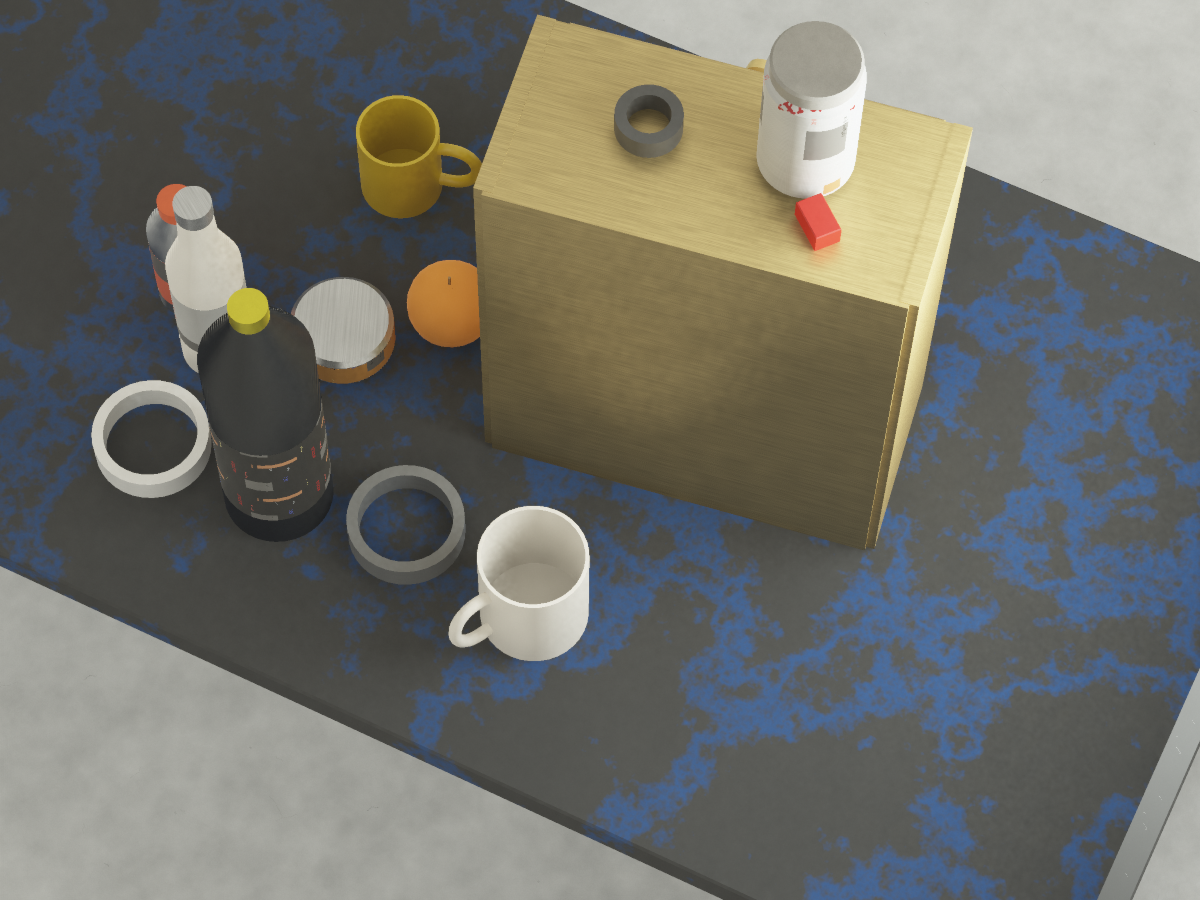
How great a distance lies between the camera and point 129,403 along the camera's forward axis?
2859mm

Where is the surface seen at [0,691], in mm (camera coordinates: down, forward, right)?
(248, 3622, -615)

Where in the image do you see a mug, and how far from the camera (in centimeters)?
(405, 157), 297.3 centimeters

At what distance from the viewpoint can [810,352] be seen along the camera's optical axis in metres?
2.557

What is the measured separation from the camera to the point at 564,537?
2.746 m

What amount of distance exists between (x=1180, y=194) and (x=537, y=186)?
1.558 meters

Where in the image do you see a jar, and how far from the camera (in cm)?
(811, 109), 239.1 cm

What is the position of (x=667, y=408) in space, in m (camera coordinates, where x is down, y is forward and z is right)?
(-0.032, 2.703, 0.052)

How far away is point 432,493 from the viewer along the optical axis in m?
2.835

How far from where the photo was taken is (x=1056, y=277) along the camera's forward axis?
293.2cm

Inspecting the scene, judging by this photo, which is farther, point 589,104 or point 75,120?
point 75,120

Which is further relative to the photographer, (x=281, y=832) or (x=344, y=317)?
(x=281, y=832)

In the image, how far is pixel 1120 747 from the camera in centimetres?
274.6

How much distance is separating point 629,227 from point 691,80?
0.427 feet

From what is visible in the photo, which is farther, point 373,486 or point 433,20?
point 433,20

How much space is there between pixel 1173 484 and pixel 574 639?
1.651 ft

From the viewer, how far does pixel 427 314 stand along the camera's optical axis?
2.849 meters

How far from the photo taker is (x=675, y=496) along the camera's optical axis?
283.5 cm

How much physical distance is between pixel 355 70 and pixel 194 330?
32.6cm
